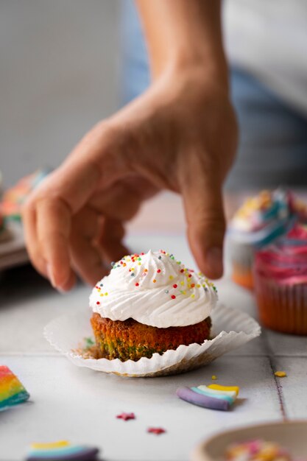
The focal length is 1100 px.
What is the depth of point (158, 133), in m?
0.690
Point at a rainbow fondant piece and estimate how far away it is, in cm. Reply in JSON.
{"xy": [210, 396], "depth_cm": 52.3}
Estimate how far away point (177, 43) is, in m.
0.750
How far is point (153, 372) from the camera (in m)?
0.555
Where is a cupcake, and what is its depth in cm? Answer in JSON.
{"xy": [150, 306], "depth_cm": 55.9}
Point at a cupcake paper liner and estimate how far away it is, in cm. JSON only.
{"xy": [157, 364], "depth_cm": 54.8}
